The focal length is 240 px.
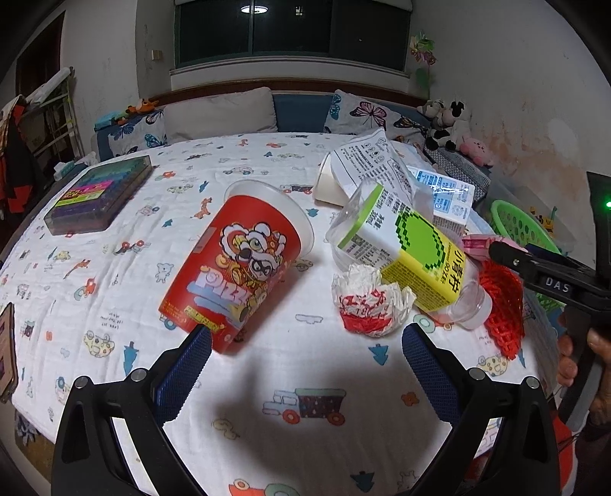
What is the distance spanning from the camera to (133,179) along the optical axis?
33.8 cm

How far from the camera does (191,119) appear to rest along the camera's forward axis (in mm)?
946

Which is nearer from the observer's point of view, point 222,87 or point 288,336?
point 288,336

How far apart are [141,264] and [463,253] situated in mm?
328

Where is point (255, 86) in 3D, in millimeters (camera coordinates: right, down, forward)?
(-326, -1147, 1218)

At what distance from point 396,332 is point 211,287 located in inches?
5.95

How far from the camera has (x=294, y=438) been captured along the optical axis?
0.124 meters

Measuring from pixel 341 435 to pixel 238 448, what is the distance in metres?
0.070

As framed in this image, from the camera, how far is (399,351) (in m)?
0.172

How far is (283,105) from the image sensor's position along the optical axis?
109.2cm

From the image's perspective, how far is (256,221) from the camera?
0.161 metres

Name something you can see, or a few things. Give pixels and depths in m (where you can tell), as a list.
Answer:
- white paper cup (328, 183)
- dark box (99, 194)
- crumpled red-white wrapper (369, 305): 0.151 m
- yellow-green carton (416, 255): 0.154 m
- red Pizza cup (237, 274): 0.147 m
- cartoon-print cloth (191, 168): 0.399 m

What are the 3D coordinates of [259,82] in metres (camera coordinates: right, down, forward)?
(-0.301, -1.170, 1.209)

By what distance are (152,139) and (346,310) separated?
1.384 m

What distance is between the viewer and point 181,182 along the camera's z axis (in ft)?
1.178

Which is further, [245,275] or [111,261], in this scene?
[111,261]

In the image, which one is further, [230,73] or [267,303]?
[230,73]

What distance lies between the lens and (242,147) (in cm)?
47.6
